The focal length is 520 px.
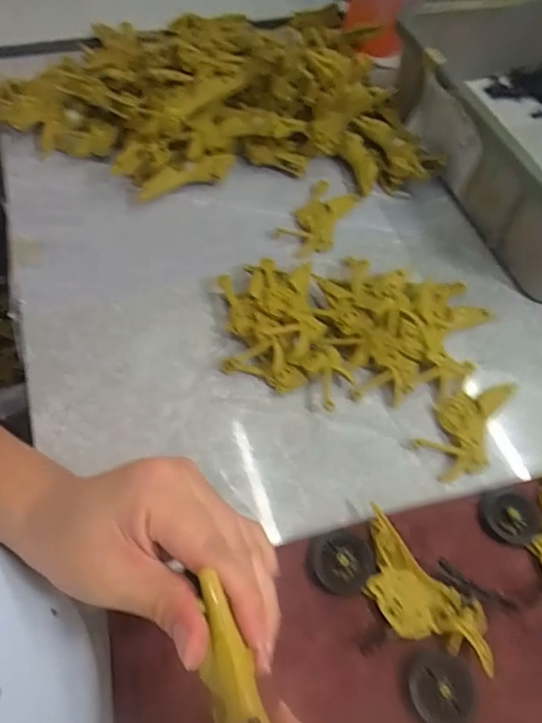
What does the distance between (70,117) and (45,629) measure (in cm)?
51.4

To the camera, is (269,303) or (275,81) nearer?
(269,303)

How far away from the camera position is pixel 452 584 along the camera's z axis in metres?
0.313

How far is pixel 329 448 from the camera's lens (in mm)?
375

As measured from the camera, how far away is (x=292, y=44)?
600 mm

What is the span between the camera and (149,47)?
566 mm

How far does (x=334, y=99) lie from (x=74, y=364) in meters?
0.339

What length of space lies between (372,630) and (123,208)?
0.424 metres

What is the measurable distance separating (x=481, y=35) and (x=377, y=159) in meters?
0.234

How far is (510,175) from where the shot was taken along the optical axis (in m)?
0.437

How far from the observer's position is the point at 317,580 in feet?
1.030

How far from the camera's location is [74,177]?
51.9 cm

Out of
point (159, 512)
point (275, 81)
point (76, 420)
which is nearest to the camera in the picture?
point (159, 512)

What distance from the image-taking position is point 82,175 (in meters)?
0.524

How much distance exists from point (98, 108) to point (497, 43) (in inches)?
19.01

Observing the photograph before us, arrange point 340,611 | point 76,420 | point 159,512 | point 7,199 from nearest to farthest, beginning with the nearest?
point 159,512
point 340,611
point 76,420
point 7,199

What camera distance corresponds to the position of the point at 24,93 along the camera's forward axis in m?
0.561

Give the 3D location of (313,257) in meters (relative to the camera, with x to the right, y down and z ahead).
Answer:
(0.039, -0.095, 0.475)

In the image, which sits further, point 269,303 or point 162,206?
point 162,206

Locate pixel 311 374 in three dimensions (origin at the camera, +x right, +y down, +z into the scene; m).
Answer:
(0.031, 0.010, 0.394)

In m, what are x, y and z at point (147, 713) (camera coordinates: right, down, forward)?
(-0.069, 0.197, 0.289)

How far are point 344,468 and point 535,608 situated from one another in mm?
141

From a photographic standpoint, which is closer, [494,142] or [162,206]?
[494,142]
